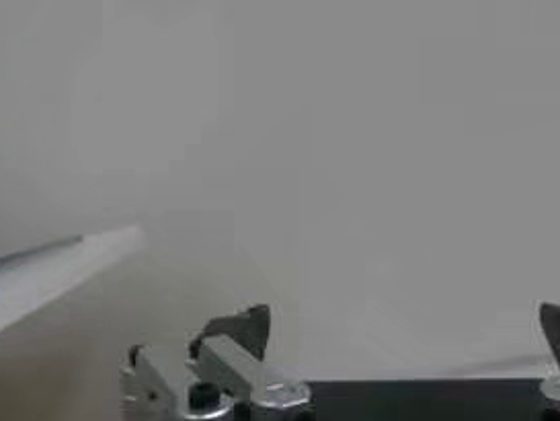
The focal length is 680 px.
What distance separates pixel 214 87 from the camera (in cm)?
63.3

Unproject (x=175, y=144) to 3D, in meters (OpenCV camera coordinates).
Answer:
(-0.097, -0.063, 0.655)

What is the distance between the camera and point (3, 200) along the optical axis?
2.338 feet

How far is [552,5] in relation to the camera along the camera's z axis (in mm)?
540

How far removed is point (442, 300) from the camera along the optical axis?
2.031 ft

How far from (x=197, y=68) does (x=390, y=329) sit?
30.3 cm

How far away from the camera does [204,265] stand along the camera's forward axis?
26.49 inches

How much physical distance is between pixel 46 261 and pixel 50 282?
0.068m

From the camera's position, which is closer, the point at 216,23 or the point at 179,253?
the point at 216,23

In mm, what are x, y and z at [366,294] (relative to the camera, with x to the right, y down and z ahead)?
(82, 78, 637)

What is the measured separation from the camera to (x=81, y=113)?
2.208 ft

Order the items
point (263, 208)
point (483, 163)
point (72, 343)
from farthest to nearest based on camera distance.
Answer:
point (72, 343)
point (263, 208)
point (483, 163)

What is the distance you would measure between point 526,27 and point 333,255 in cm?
27.0

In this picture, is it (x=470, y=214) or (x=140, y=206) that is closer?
(x=470, y=214)

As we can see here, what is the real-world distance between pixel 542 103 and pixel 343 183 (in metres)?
0.192

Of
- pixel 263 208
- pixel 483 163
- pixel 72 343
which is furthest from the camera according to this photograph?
pixel 72 343

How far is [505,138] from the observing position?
57.3 centimetres

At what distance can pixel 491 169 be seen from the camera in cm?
58.2

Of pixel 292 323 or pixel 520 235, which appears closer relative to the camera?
pixel 520 235

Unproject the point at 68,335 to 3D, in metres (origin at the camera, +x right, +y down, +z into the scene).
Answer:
(-0.210, 0.125, 0.727)

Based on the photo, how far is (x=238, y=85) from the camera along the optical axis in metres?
0.627

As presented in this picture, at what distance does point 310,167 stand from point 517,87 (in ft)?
0.657

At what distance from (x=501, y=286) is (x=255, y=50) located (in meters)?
0.311
